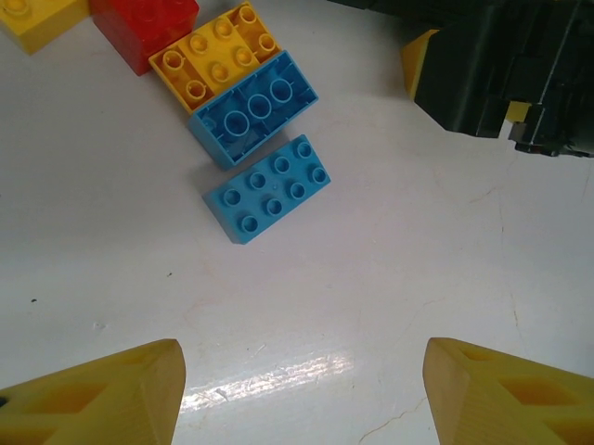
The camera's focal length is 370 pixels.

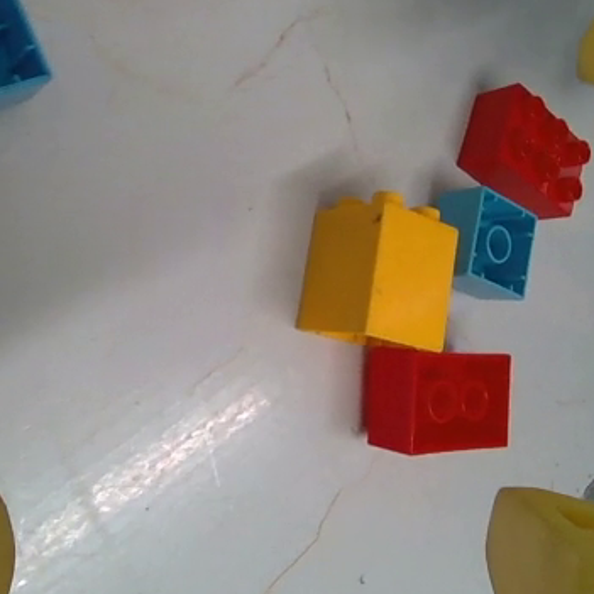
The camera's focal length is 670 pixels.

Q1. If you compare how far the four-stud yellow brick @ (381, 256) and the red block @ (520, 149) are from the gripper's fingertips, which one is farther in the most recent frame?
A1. the red block

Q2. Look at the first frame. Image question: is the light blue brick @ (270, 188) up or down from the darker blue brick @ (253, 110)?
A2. down

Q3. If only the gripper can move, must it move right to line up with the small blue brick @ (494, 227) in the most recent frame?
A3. yes

